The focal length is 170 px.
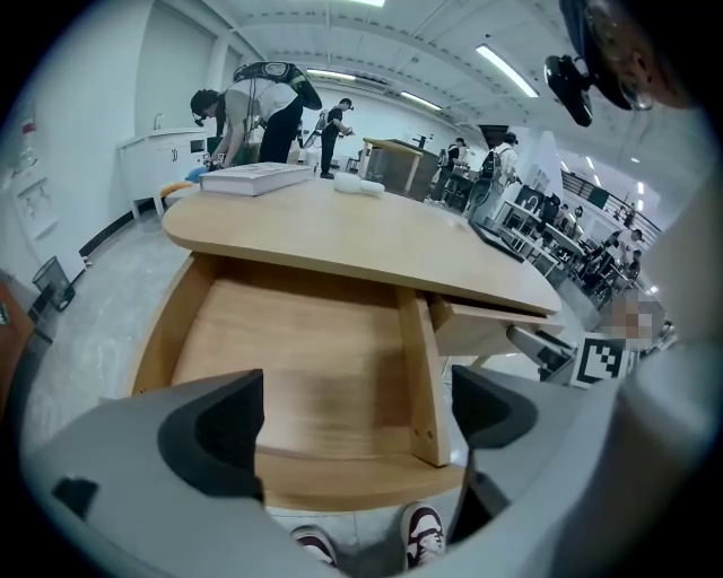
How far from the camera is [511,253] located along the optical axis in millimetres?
395

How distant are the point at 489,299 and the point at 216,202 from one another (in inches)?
18.30

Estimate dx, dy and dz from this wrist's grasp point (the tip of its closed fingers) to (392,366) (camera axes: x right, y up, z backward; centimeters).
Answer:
(3.7, -5.6, -11.2)

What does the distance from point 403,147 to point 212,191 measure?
1.124m

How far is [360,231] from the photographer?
0.239 metres

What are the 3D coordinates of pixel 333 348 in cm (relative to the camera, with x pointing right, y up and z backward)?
(-3.6, -8.2, -22.2)

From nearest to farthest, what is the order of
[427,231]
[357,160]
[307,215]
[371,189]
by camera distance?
[307,215], [427,231], [371,189], [357,160]

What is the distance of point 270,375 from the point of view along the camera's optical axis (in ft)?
0.593

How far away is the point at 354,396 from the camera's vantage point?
7.41 inches

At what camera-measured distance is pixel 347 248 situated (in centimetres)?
19.4

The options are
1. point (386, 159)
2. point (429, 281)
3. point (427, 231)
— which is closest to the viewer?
point (429, 281)

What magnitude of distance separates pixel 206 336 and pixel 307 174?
0.478m

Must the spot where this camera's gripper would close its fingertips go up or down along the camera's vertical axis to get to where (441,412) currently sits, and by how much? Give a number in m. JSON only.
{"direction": "down", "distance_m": 0.072}

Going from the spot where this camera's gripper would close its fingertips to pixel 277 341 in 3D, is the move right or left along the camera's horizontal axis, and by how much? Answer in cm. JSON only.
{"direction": "left", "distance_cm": 11.8}

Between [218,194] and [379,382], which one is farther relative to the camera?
[218,194]

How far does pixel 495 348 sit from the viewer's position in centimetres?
26.0

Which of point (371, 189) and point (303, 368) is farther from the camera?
point (371, 189)

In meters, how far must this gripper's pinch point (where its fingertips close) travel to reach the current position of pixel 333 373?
0.114

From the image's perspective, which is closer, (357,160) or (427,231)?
(427,231)

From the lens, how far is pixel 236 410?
7.7cm

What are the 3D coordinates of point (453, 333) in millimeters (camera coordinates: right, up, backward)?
(127, -63, -212)

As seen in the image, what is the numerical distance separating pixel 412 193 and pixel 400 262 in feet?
5.109

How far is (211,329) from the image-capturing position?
19.1 centimetres

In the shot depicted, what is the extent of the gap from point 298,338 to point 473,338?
0.834 feet

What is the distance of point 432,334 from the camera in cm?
19.2

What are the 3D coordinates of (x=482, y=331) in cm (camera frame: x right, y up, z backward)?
(17.9, -6.4, -21.5)

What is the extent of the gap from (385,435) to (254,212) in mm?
347
